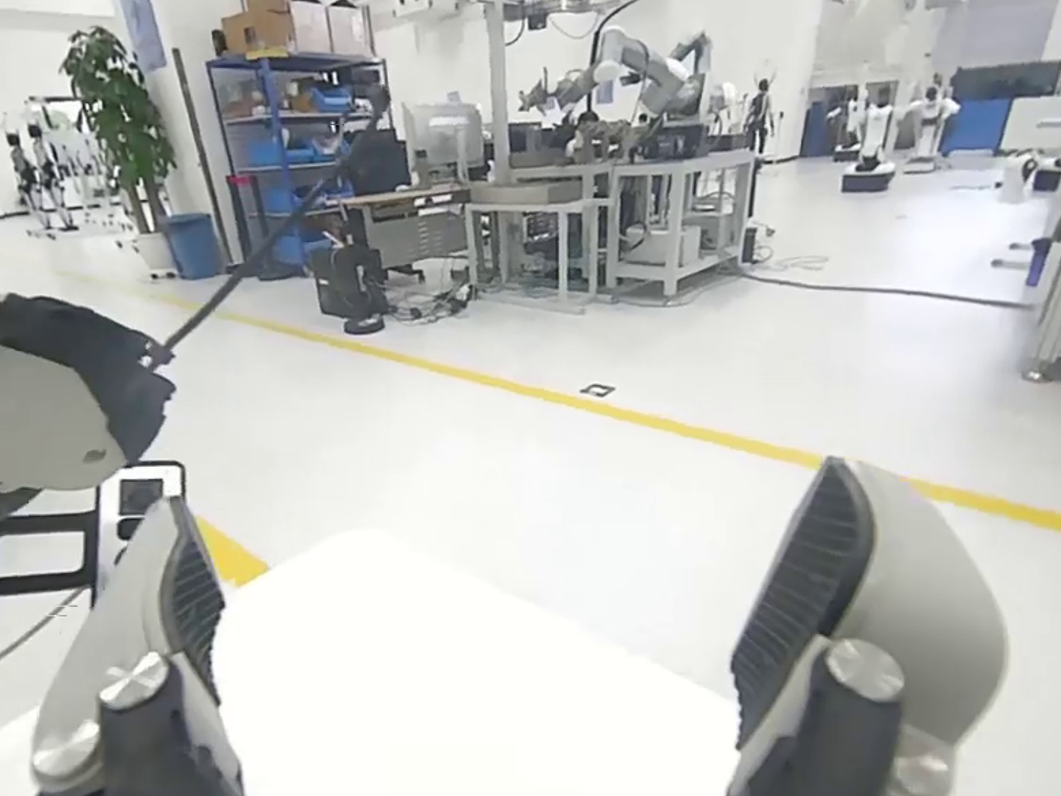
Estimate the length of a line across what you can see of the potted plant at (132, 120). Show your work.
Physical size ≈ 49.6 cm
Opposite edges: (95, 138), (157, 109)
Size in pixels = sqrt((157 - 95)^2 + (138 - 109)^2) = 68 px
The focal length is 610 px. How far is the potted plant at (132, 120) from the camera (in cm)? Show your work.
Depth = focal length * physical size / size in pixels = 610 * 49.6 / 68 = 444.9 cm
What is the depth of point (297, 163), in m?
4.529
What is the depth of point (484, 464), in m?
2.156
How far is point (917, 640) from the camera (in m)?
0.076
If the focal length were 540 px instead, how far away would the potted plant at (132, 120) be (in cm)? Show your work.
Depth = focal length * physical size / size in pixels = 540 * 49.6 / 68 = 393.9 cm
